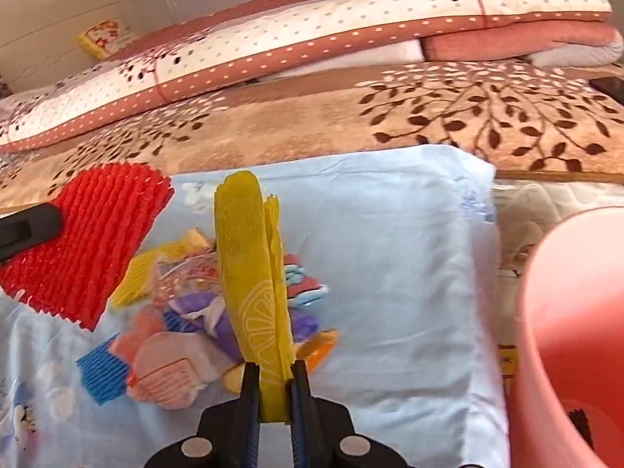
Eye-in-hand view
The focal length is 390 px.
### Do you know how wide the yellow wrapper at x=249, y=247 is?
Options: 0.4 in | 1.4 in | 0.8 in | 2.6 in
0.8 in

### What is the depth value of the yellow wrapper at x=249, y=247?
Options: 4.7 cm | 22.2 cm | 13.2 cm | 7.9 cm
13.2 cm

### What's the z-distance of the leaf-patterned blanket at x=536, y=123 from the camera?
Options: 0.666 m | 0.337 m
0.337 m

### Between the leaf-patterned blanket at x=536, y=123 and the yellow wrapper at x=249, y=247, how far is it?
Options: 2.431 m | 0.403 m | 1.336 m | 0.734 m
0.403 m

